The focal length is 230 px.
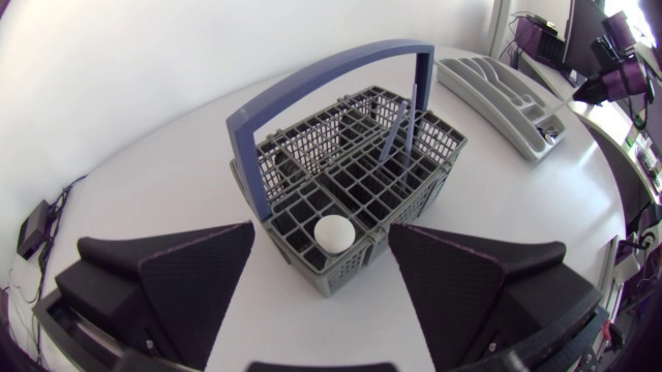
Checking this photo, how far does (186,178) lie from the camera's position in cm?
37.6

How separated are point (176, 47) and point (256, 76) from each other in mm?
233

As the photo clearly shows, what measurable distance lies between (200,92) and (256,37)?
19.8cm

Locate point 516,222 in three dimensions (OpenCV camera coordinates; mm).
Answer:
(306, 85, 266)

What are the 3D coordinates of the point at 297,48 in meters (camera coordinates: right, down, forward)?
(-0.066, -0.332, 0.583)

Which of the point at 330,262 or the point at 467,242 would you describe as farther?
the point at 330,262

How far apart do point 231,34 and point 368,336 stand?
2.061 ft

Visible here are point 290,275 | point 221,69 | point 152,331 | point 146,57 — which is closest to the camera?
point 152,331

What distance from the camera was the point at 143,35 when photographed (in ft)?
1.125

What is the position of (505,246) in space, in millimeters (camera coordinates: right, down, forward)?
(54, 23, 50)

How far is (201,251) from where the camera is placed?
0.063 metres

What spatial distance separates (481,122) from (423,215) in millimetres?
295

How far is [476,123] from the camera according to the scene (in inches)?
16.54

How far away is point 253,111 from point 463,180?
0.342 metres

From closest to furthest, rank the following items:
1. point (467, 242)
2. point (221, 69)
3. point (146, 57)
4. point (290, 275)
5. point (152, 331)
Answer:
point (152, 331)
point (467, 242)
point (290, 275)
point (146, 57)
point (221, 69)

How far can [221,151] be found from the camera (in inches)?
16.29

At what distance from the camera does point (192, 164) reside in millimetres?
397

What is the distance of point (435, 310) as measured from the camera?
0.063m

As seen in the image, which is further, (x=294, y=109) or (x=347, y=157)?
(x=294, y=109)

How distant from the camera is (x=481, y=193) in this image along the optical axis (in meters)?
0.309

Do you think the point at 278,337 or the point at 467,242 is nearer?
the point at 467,242

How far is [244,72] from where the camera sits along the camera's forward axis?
55.4cm

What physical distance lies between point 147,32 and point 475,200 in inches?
28.13
